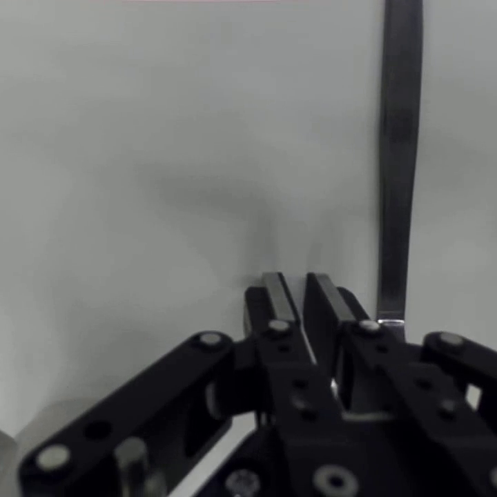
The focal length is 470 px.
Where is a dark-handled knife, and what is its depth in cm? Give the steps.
Pixel: (399, 137)
Endpoints: (378, 161), (415, 163)
Span in the image = √((415 − 378)² + (163 − 161)²) = 37 px
Physical span ≈ 1.2 cm
Depth = focal length × physical span ÷ span in the image = 470 × 1.2 ÷ 37 = 15.2 cm
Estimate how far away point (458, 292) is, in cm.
16.6
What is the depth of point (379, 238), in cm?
16.3
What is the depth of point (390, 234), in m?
0.162
